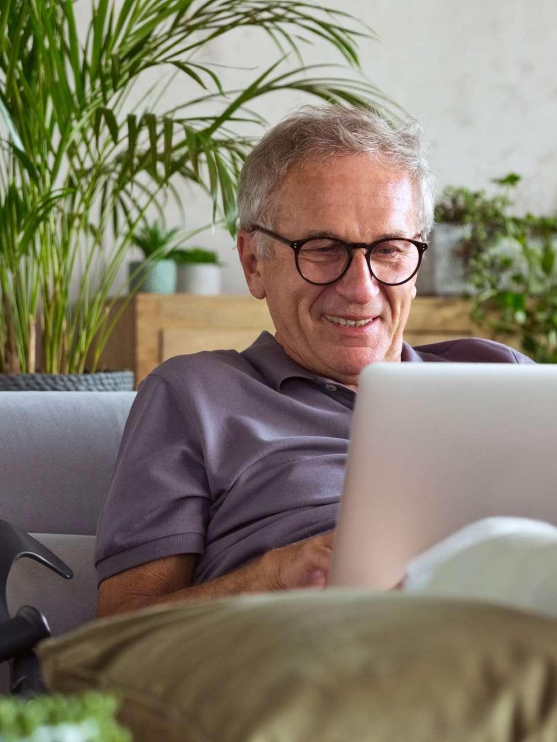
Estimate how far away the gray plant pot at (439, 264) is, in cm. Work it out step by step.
Endpoints: (443, 223), (443, 296)
Real span ≈ 21.0 cm
Span in pixels = 296 - 223 = 73 px
Focal length ≈ 1130 px
Distance from the camera = focal length * real span / span in pixels = 1130 * 21.0 / 73 = 325.1 cm
